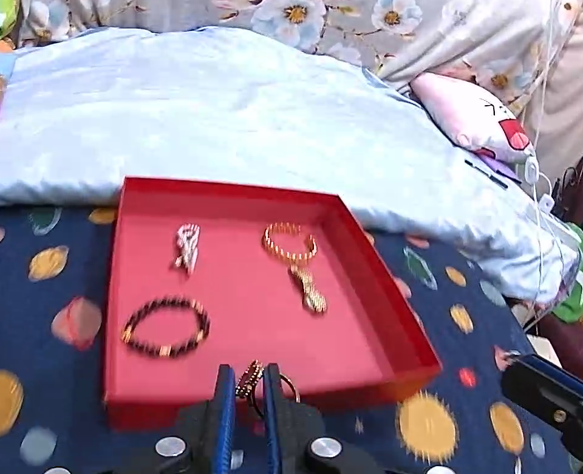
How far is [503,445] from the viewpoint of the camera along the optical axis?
10.79 inches

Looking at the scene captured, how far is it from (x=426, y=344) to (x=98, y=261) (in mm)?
293

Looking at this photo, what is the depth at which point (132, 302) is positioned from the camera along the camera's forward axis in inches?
11.16

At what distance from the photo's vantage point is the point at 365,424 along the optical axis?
257mm

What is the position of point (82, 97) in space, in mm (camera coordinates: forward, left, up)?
(489, 315, 228)

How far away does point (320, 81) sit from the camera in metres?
0.97

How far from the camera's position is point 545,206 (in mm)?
748

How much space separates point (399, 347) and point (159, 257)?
234mm

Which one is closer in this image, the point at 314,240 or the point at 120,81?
the point at 314,240

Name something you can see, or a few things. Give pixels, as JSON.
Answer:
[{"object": "small gold earring", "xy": [252, 375]}]

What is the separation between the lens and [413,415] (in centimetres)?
27.8

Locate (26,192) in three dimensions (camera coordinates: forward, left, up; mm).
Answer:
(311, 268, 53)

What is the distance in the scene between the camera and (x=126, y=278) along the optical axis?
300 millimetres

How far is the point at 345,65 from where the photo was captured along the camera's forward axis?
1127mm

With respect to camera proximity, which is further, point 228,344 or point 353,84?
point 353,84

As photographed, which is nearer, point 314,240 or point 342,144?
point 314,240

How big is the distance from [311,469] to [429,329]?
339mm

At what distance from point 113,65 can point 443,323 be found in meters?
0.76
